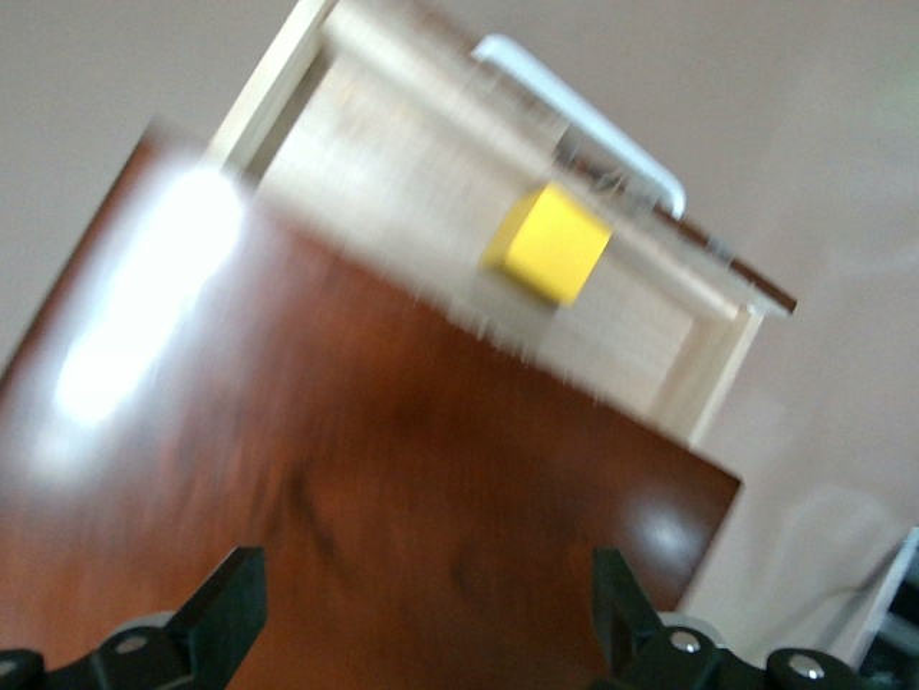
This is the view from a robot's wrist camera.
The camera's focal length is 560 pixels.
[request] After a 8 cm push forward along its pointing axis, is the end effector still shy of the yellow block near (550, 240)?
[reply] yes
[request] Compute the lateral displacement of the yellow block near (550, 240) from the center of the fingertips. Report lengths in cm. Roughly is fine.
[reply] 6 right
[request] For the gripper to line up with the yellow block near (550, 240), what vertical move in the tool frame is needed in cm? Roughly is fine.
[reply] 11 up
